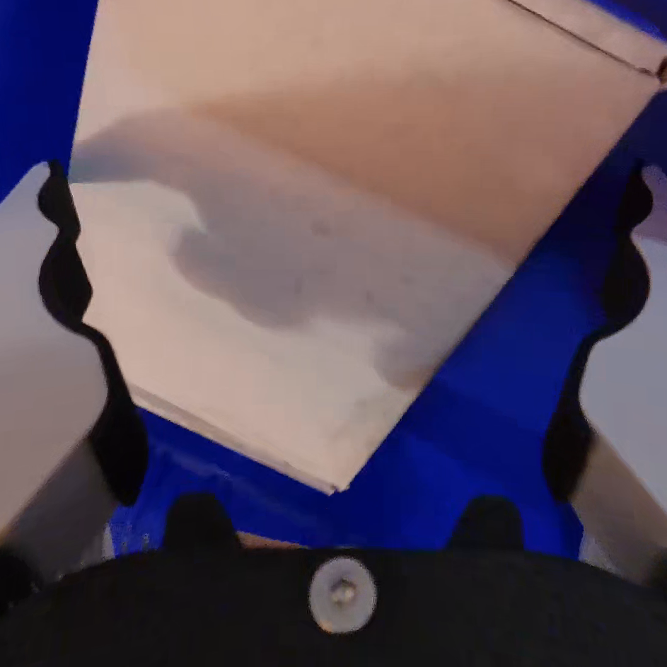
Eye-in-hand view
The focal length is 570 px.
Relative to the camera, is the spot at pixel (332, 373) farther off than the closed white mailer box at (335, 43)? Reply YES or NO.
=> YES
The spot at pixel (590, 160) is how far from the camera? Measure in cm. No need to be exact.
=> approx. 10 cm
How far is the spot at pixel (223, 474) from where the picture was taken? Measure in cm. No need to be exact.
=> approx. 21 cm
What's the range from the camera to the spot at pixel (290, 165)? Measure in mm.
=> approx. 118 mm
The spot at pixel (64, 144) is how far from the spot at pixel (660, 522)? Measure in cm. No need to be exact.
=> approx. 16 cm
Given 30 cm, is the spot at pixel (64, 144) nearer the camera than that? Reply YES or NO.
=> YES
